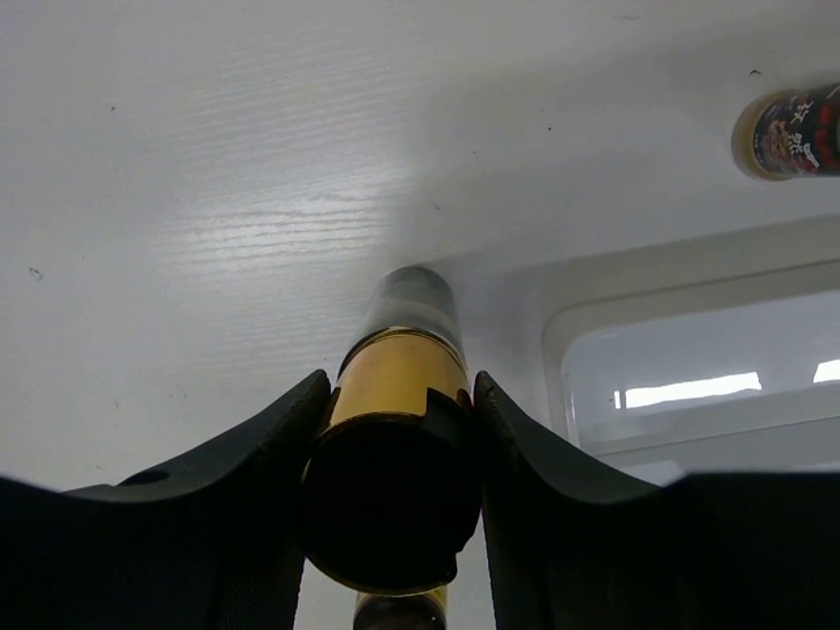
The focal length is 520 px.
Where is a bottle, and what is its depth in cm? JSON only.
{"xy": [785, 138], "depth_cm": 21.1}
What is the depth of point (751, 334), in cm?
26.5
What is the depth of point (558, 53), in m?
0.23
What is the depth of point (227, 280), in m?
0.27
